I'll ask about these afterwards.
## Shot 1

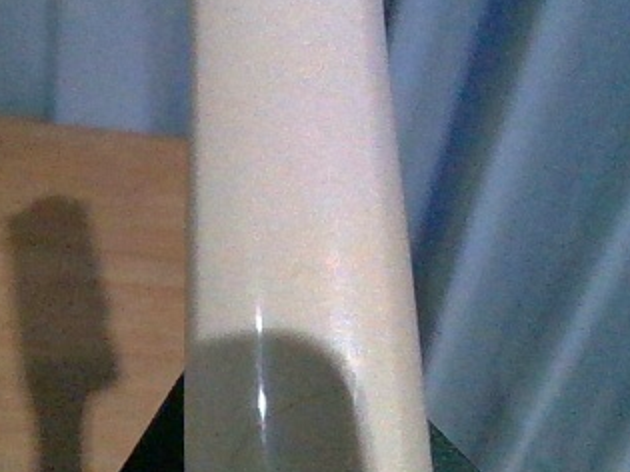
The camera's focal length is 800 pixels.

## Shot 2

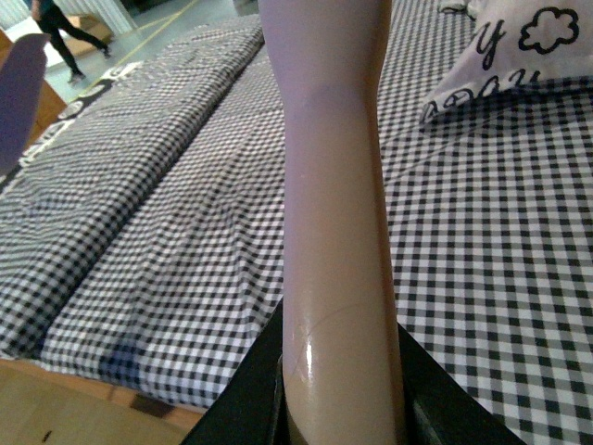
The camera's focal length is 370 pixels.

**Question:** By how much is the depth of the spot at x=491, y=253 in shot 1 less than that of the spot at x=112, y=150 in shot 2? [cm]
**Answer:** 23.6 centimeters

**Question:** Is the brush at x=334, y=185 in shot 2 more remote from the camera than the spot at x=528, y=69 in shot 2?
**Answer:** no

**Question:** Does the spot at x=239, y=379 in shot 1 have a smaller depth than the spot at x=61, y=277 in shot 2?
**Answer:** yes

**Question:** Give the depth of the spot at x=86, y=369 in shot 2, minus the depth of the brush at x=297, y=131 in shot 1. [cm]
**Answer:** 51.6 centimeters

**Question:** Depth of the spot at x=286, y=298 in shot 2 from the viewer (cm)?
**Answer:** roughly 7.7 centimeters

